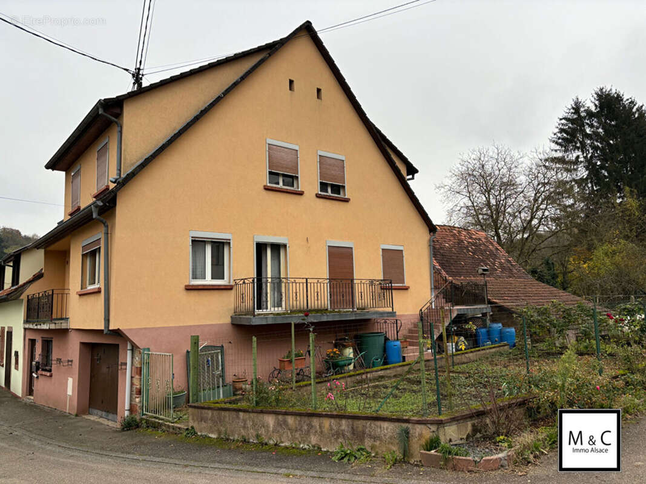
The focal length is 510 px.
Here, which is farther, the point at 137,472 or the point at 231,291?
the point at 231,291

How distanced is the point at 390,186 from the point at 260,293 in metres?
6.41

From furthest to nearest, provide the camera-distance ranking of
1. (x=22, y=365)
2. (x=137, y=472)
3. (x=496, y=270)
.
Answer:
1. (x=496, y=270)
2. (x=22, y=365)
3. (x=137, y=472)

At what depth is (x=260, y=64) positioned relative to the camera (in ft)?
46.4

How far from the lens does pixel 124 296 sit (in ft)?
37.0

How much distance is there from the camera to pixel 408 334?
16625 millimetres

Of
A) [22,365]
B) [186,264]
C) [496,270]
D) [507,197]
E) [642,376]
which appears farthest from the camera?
[507,197]

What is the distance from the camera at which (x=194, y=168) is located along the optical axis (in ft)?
41.6

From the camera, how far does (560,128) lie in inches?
1382

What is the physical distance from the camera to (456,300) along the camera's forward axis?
1811cm

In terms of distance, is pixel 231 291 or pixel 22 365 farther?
pixel 22 365

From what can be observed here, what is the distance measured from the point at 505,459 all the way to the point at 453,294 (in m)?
11.6

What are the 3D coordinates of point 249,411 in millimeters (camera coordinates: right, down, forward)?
(-1264, 2931, 8781)

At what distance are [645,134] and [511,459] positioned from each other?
109ft

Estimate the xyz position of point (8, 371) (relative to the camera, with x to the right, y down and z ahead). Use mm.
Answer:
(-12804, 5267, 20734)

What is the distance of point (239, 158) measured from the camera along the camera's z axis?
13586mm

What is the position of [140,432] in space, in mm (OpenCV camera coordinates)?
(-3819, 3990, 10664)

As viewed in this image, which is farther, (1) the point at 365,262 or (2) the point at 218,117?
(1) the point at 365,262

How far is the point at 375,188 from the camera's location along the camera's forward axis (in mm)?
16922

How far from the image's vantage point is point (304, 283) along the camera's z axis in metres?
14.2

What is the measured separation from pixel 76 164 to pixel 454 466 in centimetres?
1421

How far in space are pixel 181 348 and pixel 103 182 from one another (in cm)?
487

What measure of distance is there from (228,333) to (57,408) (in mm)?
6469
